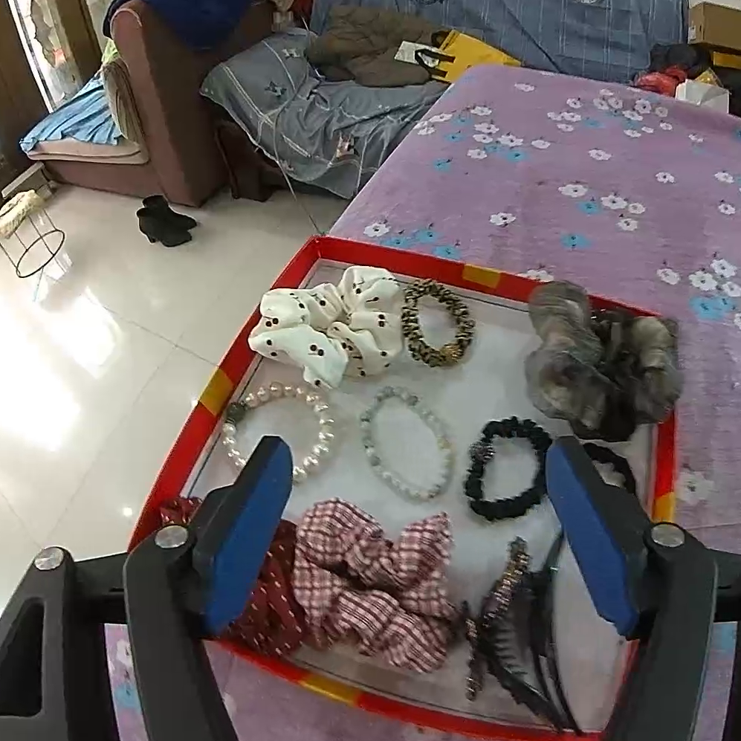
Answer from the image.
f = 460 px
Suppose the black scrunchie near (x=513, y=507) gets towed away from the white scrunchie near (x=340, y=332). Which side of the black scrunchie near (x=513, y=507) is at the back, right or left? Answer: left
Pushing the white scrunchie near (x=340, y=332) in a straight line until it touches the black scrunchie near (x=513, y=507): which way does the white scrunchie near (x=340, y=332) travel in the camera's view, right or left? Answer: right
